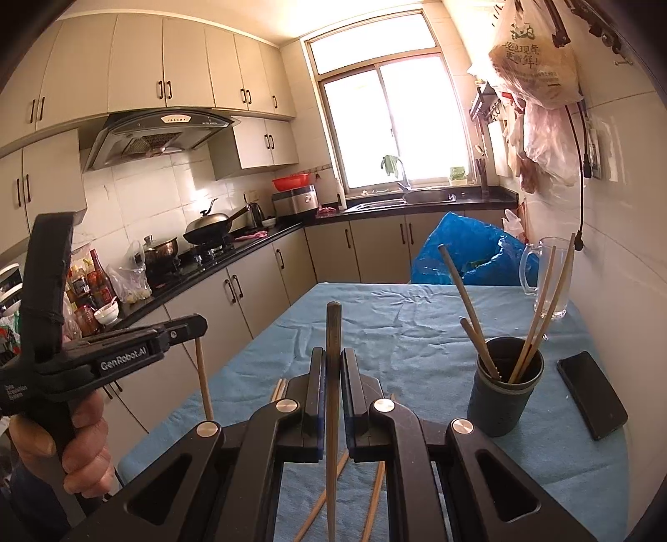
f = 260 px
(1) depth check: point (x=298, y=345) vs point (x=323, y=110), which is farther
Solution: point (x=323, y=110)
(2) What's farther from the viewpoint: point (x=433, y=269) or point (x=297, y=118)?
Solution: point (x=297, y=118)
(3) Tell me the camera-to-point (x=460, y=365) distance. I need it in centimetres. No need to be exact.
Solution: about 35 centimeters
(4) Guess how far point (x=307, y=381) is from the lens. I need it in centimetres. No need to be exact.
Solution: about 10 centimeters
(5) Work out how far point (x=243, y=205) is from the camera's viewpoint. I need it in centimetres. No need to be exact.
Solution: about 196 centimeters
